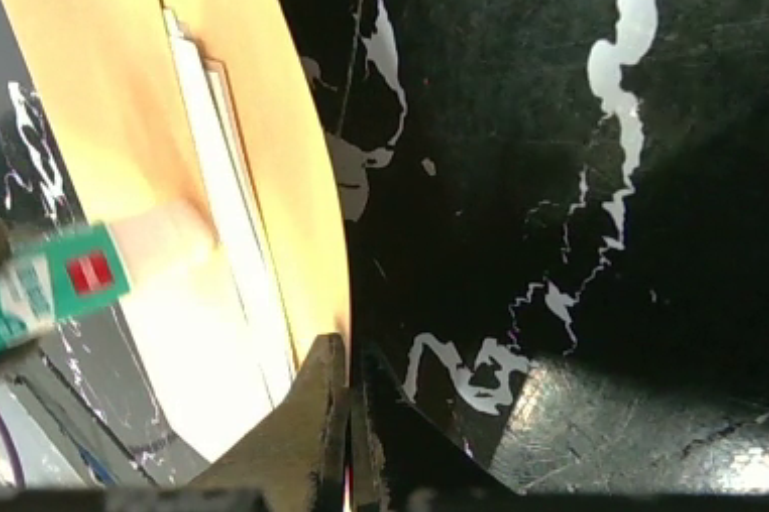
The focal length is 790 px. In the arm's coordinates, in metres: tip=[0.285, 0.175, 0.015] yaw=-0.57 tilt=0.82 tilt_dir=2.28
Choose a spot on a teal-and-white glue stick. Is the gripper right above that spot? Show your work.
Teal-and-white glue stick: pixel (73, 273)
Spot straight below the gripper: (382, 328)
Offset right in the picture ≈ -0.062 m
Offset up in the picture ≈ -0.003 m
Picture right, in the arm's axes = (cos(yaw), sin(yaw)) = (cos(-0.57), sin(-0.57)) = (0.842, -0.540)
Picture up, in the arm's axes = (-sin(yaw), cos(yaw)) = (0.540, 0.842)
Move = offset right × picture right + offset up × picture up = -0.062 × (0.842, -0.540) + (-0.003) × (0.540, 0.842) = (-0.054, 0.031) m
Goal = tip + move = (0.285, 0.175) + (-0.054, 0.031) = (0.231, 0.206) m
Distance to move = √((-0.054)² + 0.031²) = 0.062 m
Lined up (within 0.02 m)? 0.062 ≥ 0.02, so no
